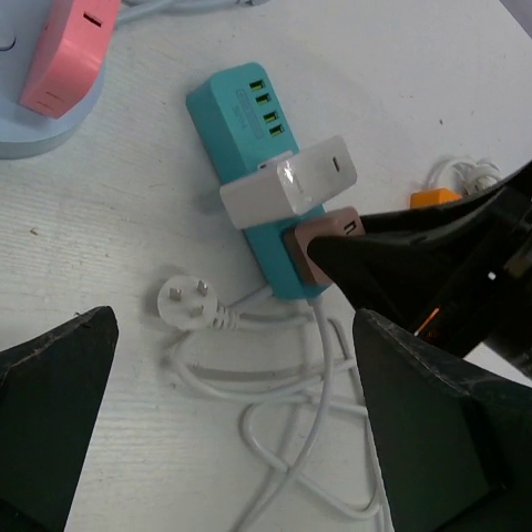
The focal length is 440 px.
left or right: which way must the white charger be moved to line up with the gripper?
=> left
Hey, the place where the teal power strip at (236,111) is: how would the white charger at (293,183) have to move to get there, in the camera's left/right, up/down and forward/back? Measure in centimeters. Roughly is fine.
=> left by 3cm, up by 6cm and forward by 5cm
